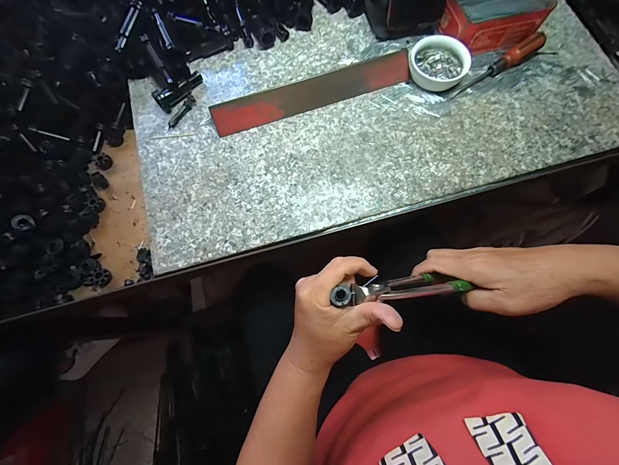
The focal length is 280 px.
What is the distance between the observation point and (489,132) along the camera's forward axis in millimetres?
359

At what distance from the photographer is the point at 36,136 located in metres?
0.346

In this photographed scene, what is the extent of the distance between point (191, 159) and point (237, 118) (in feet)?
0.248

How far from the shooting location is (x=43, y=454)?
906mm

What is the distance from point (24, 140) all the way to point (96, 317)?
0.684 metres

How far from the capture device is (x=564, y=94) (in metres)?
0.377

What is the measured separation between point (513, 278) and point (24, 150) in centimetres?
54.1

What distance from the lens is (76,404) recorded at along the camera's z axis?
911 mm

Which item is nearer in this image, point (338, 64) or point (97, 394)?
point (338, 64)

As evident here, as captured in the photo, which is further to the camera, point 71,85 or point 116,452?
point 116,452

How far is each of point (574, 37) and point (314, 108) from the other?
39.9 cm

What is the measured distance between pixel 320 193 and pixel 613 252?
0.279 m

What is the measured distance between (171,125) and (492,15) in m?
0.444

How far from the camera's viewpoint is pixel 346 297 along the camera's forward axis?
0.238m

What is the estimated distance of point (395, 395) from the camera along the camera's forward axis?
309 millimetres

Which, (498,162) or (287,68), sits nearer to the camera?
(498,162)

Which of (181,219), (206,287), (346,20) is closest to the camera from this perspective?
(181,219)

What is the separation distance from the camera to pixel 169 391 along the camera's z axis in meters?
1.000

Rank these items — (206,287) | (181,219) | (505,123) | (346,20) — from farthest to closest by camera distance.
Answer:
(206,287)
(346,20)
(505,123)
(181,219)

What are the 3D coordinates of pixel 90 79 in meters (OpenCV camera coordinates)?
(-0.273, -0.191, 0.355)

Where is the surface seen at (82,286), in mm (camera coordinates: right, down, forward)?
(-263, 63, 328)

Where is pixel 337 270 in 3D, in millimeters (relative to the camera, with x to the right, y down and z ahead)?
(24, 33, 244)

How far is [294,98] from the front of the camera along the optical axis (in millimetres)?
359
